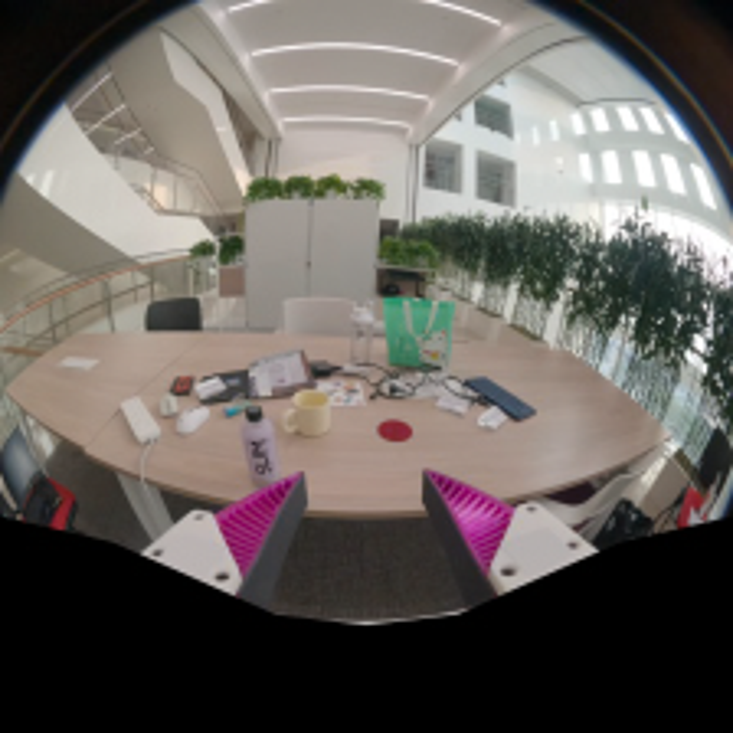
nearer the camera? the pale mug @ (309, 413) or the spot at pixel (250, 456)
Pretty sure it's the spot at pixel (250, 456).

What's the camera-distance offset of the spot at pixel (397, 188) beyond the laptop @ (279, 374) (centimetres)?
Around 572.0 cm deeper.

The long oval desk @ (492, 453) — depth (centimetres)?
Roughly 65.3 cm from the viewpoint.

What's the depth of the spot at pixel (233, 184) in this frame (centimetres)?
That's 494.2 cm.

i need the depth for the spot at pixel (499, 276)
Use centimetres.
363.8 cm, roughly.

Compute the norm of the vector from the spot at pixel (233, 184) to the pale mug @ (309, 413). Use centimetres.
Roughly 664.2 cm.

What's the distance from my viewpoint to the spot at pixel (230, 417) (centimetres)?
About 71.4 cm from the camera.

